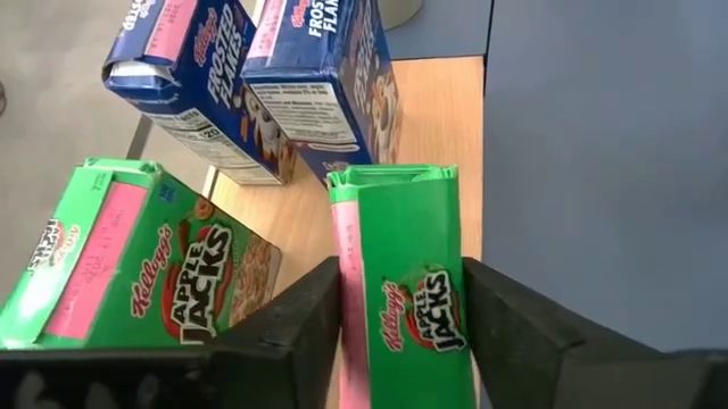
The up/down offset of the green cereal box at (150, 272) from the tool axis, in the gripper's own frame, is 0.015 m down.
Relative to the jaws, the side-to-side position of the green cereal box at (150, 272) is 0.092 m to the left.
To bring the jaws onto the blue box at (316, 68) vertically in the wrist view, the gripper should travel 0.057 m up.
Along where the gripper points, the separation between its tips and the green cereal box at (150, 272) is 0.026 m.
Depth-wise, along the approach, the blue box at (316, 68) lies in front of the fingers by 0.054 m.
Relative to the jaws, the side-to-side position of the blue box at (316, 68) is 0.029 m to the left.
